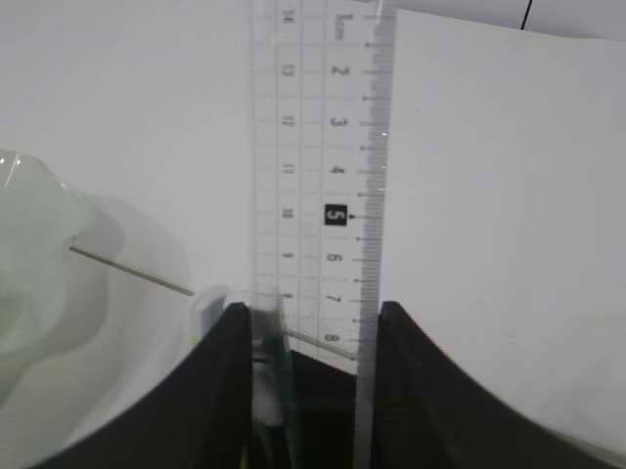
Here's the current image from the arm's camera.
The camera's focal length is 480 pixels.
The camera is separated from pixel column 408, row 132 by 43.8 cm.
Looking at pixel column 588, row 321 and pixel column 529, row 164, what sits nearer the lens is pixel column 588, row 321.
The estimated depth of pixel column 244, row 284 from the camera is 29.5 cm.
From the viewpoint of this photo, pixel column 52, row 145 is 40.4 cm away.
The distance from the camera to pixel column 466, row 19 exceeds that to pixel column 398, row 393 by 61.1 cm.
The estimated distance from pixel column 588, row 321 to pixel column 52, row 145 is 41.5 cm.
